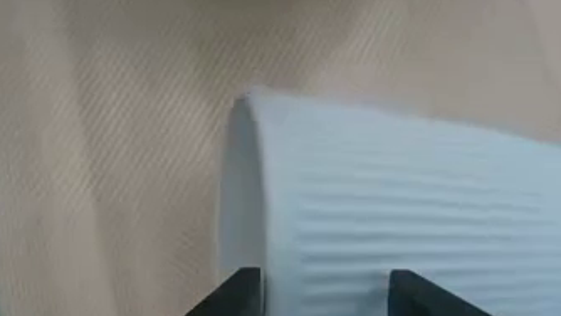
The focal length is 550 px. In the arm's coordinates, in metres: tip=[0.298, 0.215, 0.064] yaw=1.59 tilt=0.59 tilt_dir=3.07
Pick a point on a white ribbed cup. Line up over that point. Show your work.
White ribbed cup: pixel (368, 192)
Where the gripper would land: (328, 292)
Error right in the picture ≈ 0.010 m
Error up in the picture ≈ 0.022 m
Picture right, in the arm's axes = (cos(yaw), sin(yaw)) = (cos(1.59), sin(1.59)) = (-0.019, 1.000)
Picture up, in the arm's axes = (-sin(yaw), cos(yaw)) = (-1.000, -0.019)
Move = error right · picture right + error up · picture up = 0.010 · (-0.019, 1.000) + 0.022 · (-1.000, -0.019) = (-0.022, 0.010) m
New position = tip + move = (0.298, 0.215) + (-0.022, 0.010) = (0.276, 0.225) m
Distance to move = √((-0.022)² + 0.010²) = 0.024 m
Already lined up (within 0.02 m)? 0.024 ≥ 0.02, so no
